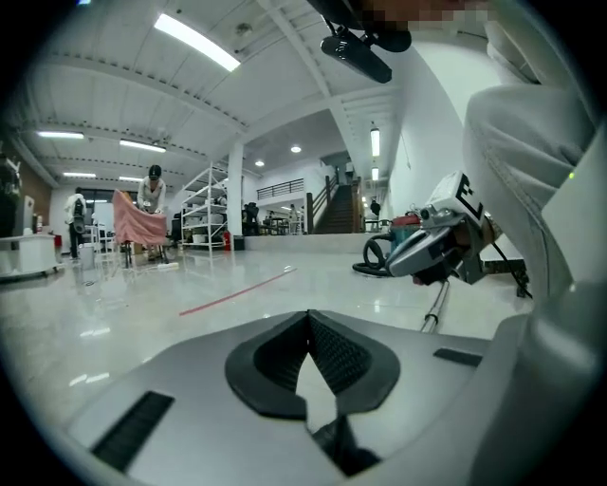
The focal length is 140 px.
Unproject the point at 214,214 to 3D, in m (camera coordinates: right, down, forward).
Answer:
(-2.056, -0.578, 2.916)

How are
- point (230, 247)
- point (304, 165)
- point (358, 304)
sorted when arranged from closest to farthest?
point (358, 304), point (230, 247), point (304, 165)

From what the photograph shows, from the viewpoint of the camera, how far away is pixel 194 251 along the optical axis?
117.57 inches

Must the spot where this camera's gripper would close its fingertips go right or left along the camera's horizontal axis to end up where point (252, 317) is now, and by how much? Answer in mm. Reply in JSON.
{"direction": "left", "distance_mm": 198}

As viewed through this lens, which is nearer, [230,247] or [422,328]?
[422,328]

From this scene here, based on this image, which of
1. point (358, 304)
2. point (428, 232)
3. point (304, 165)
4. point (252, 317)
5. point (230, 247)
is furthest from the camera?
point (304, 165)

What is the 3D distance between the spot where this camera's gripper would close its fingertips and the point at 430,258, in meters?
0.157

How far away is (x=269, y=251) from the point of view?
8.799ft

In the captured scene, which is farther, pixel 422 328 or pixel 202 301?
pixel 202 301

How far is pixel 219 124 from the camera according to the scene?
99.23 inches

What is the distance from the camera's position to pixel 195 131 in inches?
98.70

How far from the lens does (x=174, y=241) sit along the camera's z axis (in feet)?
11.766

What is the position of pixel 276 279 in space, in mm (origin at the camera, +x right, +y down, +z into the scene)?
(-193, 264, 931)

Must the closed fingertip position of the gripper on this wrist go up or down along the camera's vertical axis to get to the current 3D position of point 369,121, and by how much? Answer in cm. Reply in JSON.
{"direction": "up", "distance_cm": 284.3}

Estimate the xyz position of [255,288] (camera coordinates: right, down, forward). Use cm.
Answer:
(-28.2, 27.2, 76.7)

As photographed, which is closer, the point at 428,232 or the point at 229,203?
the point at 428,232

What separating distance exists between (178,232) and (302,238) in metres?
4.251

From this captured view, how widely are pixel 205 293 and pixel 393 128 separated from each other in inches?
180.19

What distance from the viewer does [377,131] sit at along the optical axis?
8.136 ft

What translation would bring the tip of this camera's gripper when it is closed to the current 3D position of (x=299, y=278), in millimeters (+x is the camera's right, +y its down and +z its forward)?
(-48, 204, 830)

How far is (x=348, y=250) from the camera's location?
6.678 feet

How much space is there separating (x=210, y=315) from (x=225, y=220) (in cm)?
336.8

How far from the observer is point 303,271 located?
1.123 metres

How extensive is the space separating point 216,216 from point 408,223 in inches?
137.18

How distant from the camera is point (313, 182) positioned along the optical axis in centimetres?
497.1

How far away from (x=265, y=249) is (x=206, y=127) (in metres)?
3.318

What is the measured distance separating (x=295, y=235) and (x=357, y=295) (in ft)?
6.277
